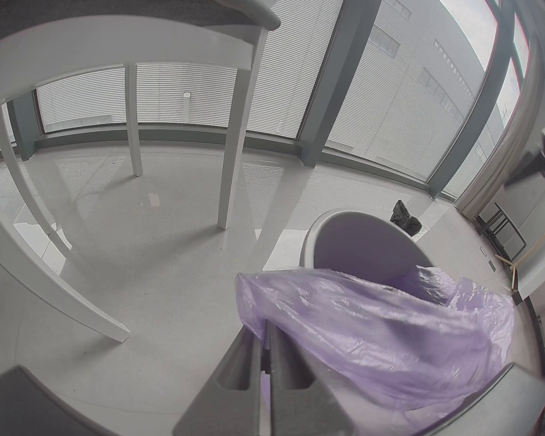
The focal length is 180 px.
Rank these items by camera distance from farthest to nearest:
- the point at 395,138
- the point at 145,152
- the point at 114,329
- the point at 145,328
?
1. the point at 395,138
2. the point at 145,152
3. the point at 145,328
4. the point at 114,329

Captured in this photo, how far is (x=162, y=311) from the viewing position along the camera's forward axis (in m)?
0.27

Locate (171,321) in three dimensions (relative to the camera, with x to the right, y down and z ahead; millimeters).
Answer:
(-180, 185, 261)

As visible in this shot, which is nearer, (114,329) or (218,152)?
(114,329)

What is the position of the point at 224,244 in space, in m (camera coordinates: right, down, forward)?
(-0.116, 0.065, 0.417)

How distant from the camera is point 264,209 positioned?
55.5cm

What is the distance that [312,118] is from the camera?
2.556 ft

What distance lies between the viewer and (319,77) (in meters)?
0.70

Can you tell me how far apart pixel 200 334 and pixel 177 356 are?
0.06m

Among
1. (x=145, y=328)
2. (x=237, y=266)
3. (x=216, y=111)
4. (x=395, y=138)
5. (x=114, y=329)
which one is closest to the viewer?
(x=114, y=329)

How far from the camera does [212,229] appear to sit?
44.0 cm

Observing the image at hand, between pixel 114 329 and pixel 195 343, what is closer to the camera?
pixel 114 329

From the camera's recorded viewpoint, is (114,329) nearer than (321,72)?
Yes

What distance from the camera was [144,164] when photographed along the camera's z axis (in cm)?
54.7

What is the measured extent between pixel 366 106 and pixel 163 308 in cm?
120.6

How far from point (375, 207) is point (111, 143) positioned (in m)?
1.25

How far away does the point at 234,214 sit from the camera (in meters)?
0.50

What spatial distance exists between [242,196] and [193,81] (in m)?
0.57

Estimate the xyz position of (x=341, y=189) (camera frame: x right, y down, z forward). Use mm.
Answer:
(320, -131, 803)

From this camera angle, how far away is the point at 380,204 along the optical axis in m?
0.84

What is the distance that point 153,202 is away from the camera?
1.450 ft

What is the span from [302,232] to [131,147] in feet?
1.91

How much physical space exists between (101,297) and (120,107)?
2.706ft
